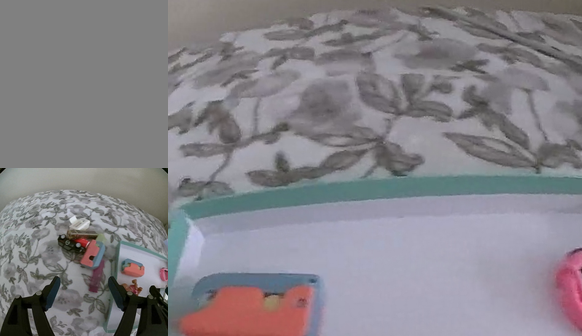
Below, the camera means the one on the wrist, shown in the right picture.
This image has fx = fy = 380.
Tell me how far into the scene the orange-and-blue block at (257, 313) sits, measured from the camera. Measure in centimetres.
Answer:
Roughly 16.0 cm
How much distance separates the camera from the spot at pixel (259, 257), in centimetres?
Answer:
Roughly 20.7 cm
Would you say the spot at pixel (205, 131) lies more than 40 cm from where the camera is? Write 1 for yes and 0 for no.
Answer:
0
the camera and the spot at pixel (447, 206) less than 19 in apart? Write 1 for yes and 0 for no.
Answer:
1
